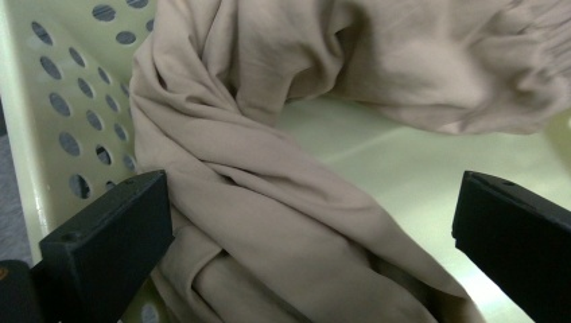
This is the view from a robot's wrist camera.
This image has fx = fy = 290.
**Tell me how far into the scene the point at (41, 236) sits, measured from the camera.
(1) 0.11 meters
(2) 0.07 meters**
(2)

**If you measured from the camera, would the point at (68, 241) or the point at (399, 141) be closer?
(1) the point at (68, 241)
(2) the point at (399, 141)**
(1)

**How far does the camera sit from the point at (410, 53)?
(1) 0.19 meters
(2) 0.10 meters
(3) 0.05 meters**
(2)

